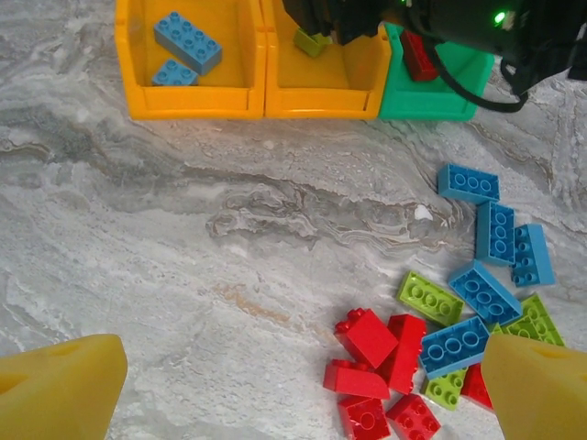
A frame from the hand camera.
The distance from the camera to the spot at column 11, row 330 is 0.270 m.
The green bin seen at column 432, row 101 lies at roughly 0.383 m from the camera.
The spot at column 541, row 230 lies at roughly 0.379 m from the camera.
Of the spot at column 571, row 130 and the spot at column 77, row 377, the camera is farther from the spot at column 571, row 130.
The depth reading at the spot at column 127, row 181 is 0.326 m.
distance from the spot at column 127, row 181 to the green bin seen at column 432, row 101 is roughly 0.317 m
